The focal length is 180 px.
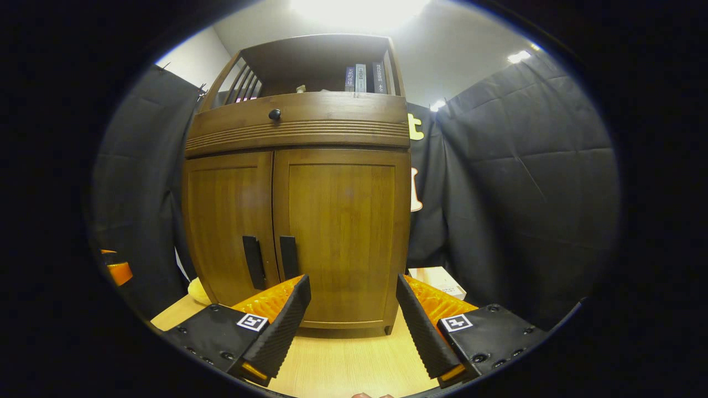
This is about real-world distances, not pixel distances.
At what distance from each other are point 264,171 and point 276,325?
1.078 feet

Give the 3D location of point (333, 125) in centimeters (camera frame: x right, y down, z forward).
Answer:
(-4.5, -18.2, 32.9)

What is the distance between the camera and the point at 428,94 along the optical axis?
3.268ft

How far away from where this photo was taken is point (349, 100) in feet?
1.09

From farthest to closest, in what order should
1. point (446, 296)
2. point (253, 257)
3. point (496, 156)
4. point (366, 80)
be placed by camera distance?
point (496, 156), point (366, 80), point (253, 257), point (446, 296)

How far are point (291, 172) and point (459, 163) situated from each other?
100.0cm

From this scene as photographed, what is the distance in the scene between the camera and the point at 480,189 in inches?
31.09

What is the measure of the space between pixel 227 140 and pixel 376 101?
0.36 meters

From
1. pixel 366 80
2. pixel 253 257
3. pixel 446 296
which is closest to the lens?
pixel 446 296

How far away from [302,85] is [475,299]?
1.53m

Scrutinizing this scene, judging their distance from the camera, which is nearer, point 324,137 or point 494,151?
point 324,137

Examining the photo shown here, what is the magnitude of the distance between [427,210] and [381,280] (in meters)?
0.78

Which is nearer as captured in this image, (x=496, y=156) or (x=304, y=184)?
(x=304, y=184)

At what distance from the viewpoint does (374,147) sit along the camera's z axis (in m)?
0.34

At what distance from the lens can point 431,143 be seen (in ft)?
3.28

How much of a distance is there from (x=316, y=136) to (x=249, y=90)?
2.243 ft

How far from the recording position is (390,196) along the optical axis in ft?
1.12

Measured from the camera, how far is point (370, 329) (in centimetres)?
43.0

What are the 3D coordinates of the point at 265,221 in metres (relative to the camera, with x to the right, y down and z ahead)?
(-0.186, 0.042, 0.331)

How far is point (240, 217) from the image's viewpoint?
326 mm

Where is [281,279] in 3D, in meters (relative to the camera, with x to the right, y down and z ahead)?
(-0.168, 0.196, 0.343)

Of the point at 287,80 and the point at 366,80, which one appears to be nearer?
the point at 366,80

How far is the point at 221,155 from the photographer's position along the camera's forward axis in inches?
12.44
